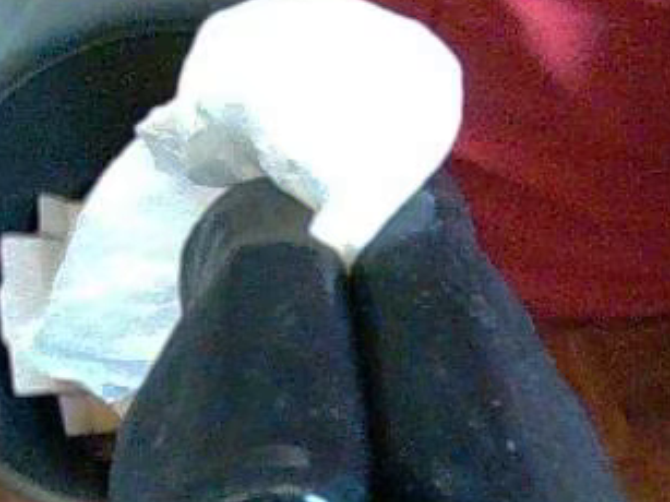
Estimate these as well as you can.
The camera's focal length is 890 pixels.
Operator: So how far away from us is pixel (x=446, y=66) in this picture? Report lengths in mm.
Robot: 86
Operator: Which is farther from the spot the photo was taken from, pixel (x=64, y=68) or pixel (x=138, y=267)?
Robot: pixel (x=64, y=68)
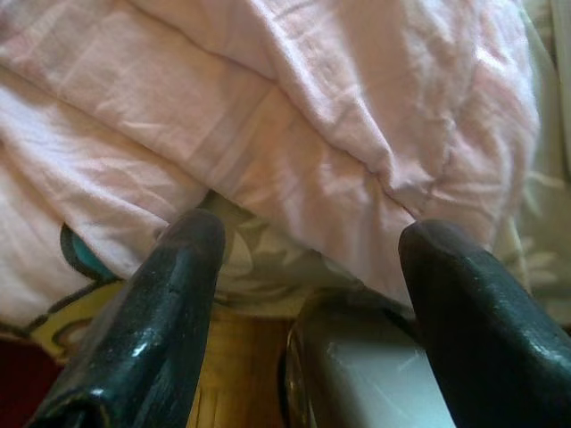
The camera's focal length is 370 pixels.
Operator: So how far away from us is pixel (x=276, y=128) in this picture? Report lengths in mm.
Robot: 148
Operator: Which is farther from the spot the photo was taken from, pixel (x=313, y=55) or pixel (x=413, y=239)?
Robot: pixel (x=313, y=55)
